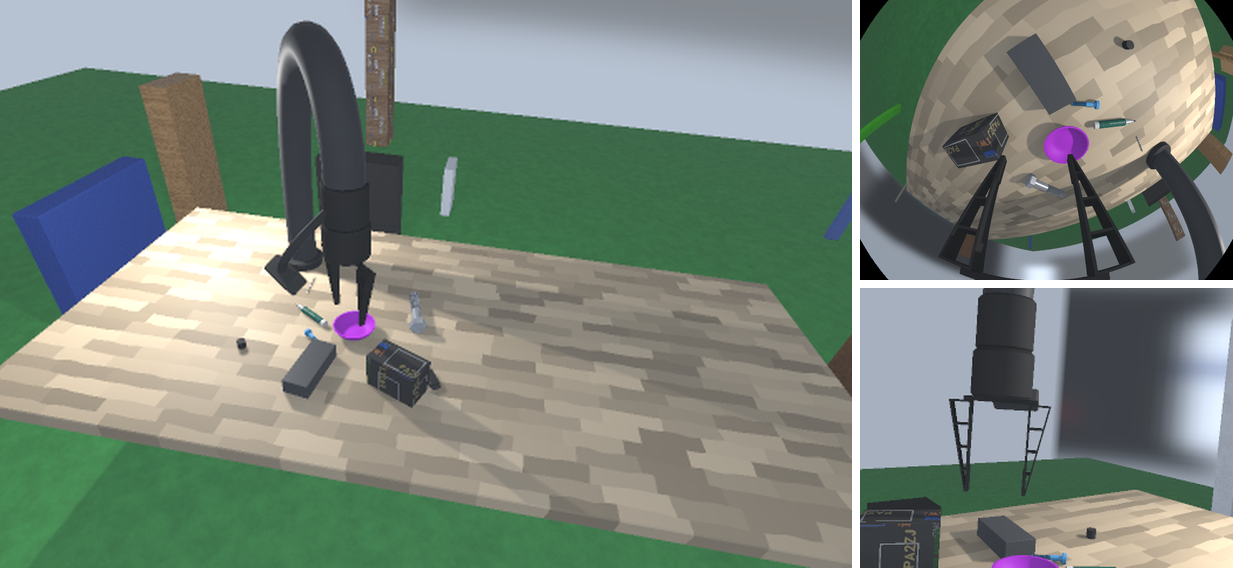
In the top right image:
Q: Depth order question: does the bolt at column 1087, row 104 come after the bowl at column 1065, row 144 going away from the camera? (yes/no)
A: No.
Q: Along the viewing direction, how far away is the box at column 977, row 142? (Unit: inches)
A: Approx. 6.8 in.
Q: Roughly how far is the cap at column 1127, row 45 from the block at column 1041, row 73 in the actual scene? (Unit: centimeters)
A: Approx. 15.0 cm.
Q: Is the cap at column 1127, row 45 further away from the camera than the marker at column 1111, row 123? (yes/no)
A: No.
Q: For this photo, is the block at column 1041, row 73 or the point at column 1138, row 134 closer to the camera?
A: The block at column 1041, row 73.
